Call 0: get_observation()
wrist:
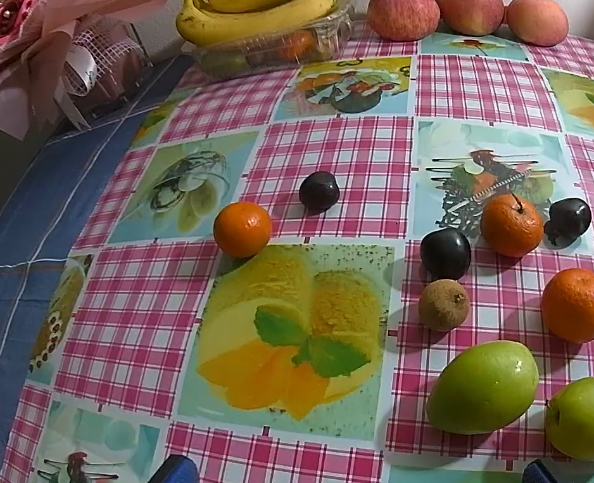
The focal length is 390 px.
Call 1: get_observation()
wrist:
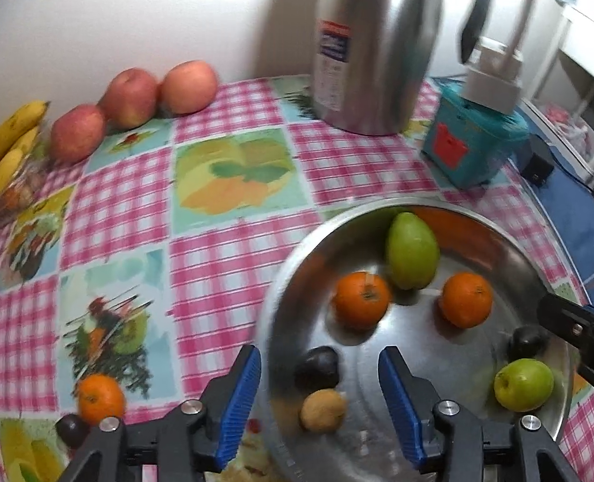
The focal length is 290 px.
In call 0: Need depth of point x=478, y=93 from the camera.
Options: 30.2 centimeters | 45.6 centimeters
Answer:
30.2 centimeters
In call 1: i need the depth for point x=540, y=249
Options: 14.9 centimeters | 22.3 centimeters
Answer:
22.3 centimeters
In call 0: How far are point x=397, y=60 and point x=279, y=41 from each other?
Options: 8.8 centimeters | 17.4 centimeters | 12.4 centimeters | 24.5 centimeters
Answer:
12.4 centimeters
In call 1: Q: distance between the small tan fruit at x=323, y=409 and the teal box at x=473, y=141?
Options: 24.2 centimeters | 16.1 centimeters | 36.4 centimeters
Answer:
24.2 centimeters
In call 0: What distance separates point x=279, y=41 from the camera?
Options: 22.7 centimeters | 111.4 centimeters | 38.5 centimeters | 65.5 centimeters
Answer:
38.5 centimeters
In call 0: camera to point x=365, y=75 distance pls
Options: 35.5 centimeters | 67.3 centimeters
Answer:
35.5 centimeters
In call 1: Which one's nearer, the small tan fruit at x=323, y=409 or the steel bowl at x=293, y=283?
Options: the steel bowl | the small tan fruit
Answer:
the small tan fruit
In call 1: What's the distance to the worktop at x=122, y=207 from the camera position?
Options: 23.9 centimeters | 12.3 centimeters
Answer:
23.9 centimeters
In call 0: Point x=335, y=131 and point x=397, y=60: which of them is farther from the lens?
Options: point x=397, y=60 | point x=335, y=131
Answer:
point x=397, y=60
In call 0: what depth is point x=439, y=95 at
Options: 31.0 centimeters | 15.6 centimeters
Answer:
31.0 centimeters
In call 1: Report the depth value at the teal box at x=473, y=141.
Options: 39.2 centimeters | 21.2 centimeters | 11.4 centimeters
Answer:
21.2 centimeters
